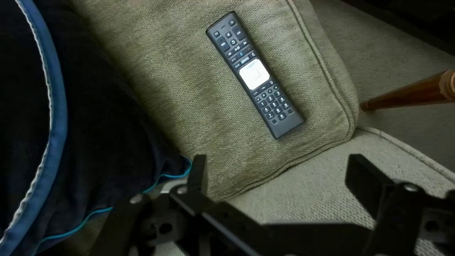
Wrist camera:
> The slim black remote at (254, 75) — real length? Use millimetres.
Roughly 184 mm
